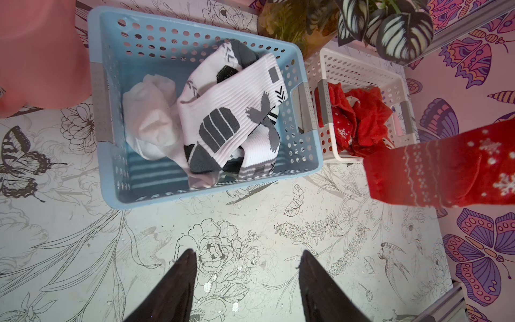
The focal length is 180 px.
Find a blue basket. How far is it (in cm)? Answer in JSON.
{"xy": [140, 44], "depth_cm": 24.9}
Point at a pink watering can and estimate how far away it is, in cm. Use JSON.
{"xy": [45, 77], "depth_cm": 18.1}
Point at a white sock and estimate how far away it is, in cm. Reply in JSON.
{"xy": [226, 113], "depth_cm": 24.3}
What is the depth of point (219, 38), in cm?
26.7
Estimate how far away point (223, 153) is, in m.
0.237
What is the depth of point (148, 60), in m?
0.277
